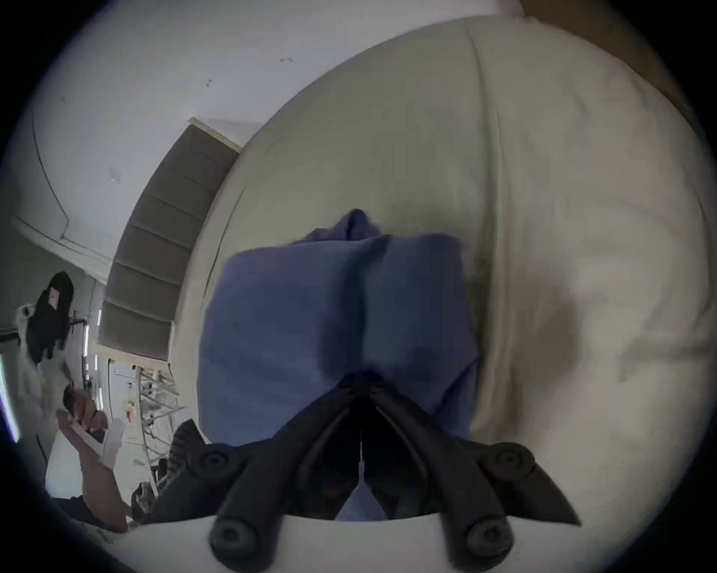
**Between the spot at (337, 125) and the spot at (235, 193), how far is it?
[A] 386 millimeters
[B] 233 millimeters
[C] 641 millimeters
[D] 1064 millimeters**
A

**Depth check: is the spot at (271, 232) in front of the spot at (235, 193) from the camera's point of view?
[A] Yes
[B] No**
A

**In three-dimensional space, how far apart are the spot at (213, 262) and the spot at (216, 142)?
[A] 237 millimeters
[B] 1938 millimeters
[C] 477 millimeters
[D] 962 millimeters**
D

